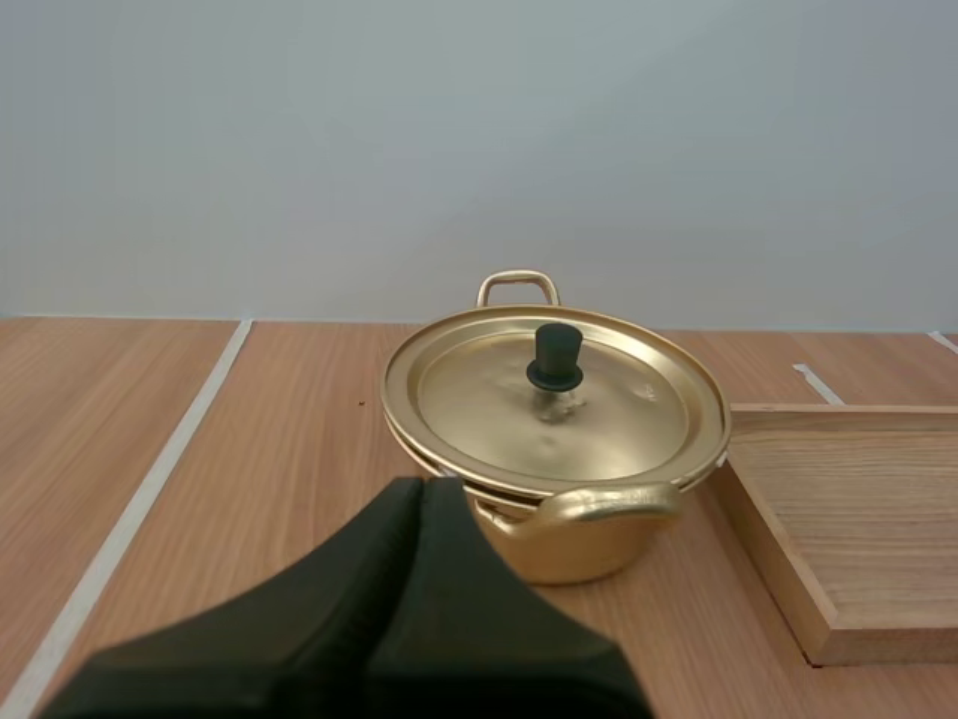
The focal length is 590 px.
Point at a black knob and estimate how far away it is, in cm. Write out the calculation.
Position in the image: (554, 370)
Endpoints: (555, 324), (555, 391)
Span in the image = 391 − 324 = 67 px
Real span ≈ 3.2 cm
Depth = focal length × real span / span in the image = 590 × 3.2 / 67 = 28.2 cm
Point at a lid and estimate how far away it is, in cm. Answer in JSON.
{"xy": [536, 400], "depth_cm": 27.3}
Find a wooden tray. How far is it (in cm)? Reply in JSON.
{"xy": [836, 495], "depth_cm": 32.6}
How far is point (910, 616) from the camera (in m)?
0.242
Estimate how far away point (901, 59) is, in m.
0.411
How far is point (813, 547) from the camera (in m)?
0.292
